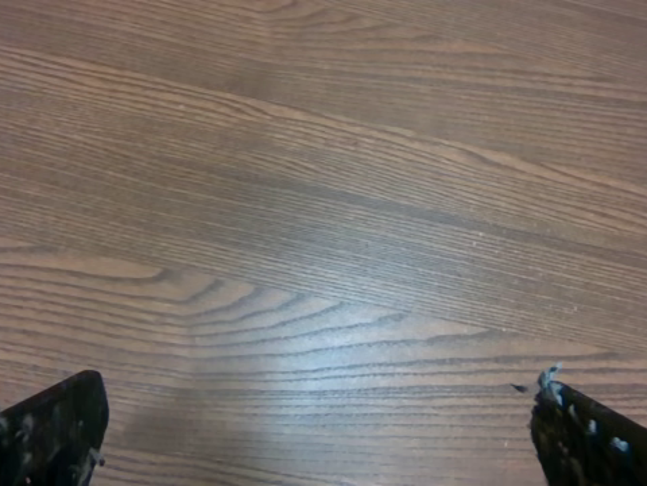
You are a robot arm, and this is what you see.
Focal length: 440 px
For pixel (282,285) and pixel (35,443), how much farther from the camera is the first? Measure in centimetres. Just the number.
25.7

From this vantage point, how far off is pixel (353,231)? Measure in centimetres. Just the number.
35.2

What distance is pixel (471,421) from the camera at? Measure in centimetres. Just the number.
31.8

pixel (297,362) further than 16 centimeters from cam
yep

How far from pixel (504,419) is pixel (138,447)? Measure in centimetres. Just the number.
25.8

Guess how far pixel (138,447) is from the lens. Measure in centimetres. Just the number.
28.3

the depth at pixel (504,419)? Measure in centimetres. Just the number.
32.2

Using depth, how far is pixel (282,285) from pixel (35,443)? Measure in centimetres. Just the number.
25.8

